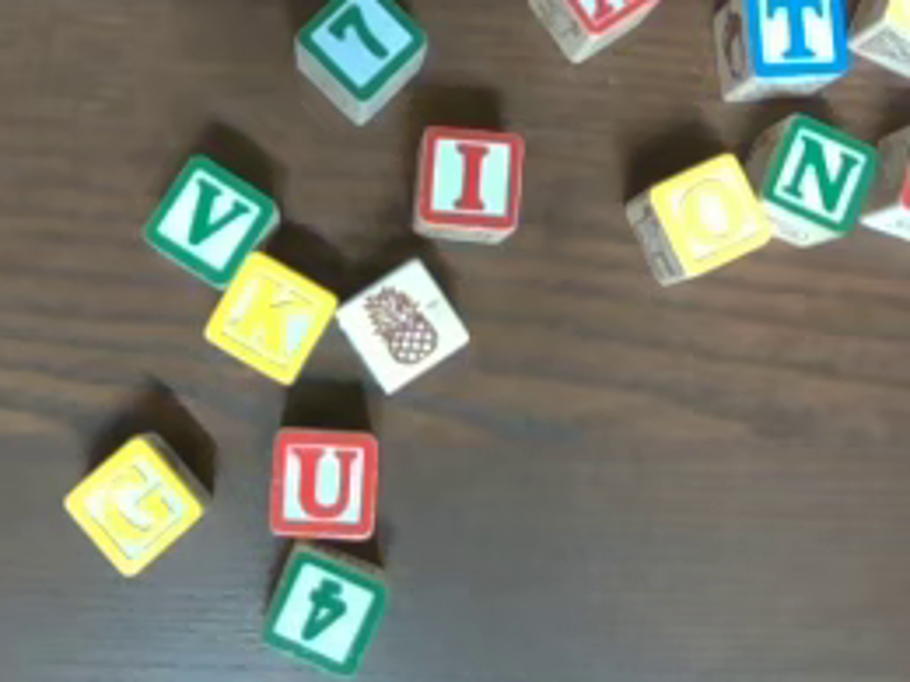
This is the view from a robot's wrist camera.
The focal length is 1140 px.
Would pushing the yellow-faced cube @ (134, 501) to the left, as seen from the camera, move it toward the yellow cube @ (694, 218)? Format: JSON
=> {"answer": "no"}
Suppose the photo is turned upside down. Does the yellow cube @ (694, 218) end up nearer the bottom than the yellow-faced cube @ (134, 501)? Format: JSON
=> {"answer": "yes"}
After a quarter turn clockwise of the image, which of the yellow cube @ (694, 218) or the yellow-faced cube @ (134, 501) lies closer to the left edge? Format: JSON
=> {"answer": "the yellow-faced cube"}
